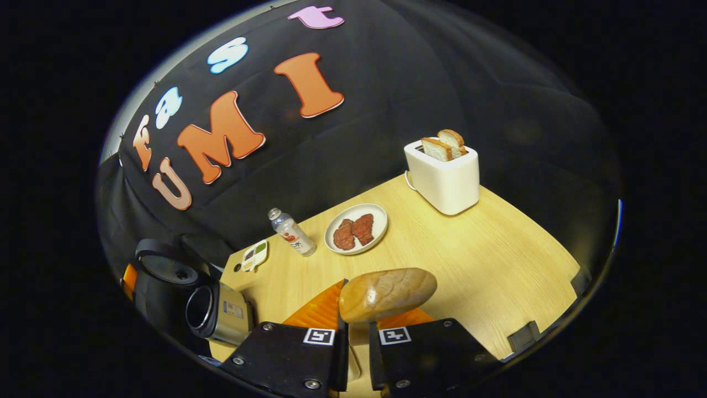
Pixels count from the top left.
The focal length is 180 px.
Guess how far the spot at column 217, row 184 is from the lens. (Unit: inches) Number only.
23
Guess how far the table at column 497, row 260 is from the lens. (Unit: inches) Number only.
10
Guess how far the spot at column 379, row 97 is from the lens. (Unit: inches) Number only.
22
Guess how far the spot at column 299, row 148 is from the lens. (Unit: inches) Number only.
24
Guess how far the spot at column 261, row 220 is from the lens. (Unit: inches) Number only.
29
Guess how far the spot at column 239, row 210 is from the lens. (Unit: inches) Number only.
27
